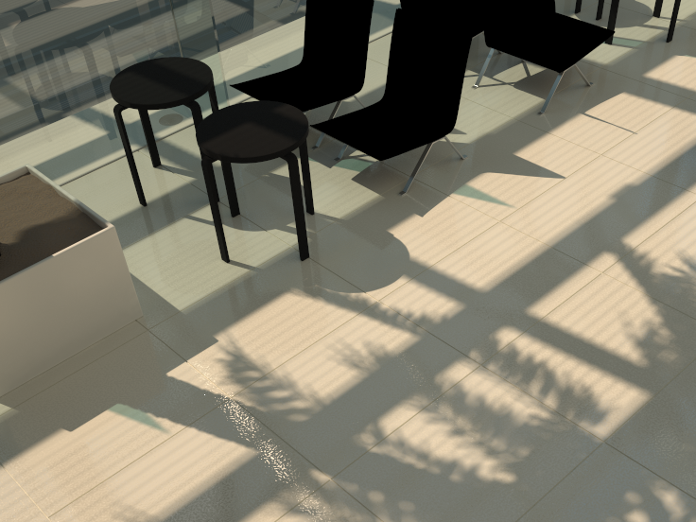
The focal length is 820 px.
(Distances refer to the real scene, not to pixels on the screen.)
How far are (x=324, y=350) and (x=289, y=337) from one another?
0.81 ft

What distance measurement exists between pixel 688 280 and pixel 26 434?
12.9ft

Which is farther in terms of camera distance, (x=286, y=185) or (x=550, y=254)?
(x=286, y=185)

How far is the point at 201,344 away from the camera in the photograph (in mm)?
4858

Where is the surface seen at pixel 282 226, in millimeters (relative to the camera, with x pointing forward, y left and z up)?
(5776, 445, 221)

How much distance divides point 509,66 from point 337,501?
4763 mm

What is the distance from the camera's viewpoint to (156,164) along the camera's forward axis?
6.49m

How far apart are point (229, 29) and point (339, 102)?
1.09 meters

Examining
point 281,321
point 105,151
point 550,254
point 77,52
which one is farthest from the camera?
point 105,151

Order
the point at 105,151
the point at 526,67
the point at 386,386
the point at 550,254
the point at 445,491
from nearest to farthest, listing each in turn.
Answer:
1. the point at 445,491
2. the point at 386,386
3. the point at 550,254
4. the point at 105,151
5. the point at 526,67

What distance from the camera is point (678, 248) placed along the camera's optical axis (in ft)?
17.4

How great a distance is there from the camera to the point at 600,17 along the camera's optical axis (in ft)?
26.6

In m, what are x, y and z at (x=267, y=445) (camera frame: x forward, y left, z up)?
(4.19, 0.42, -0.95)

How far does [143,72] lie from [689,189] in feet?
12.4

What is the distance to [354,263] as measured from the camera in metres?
5.39

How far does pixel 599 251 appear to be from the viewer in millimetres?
5340

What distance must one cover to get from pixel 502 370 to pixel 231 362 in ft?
5.04

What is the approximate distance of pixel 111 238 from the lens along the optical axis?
186 inches

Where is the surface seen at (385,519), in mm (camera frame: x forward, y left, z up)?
(3762, -176, -1213)

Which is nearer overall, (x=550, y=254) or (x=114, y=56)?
(x=550, y=254)

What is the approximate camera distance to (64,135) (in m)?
6.26

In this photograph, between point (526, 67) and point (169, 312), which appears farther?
point (526, 67)

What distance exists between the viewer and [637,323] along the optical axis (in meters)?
4.76
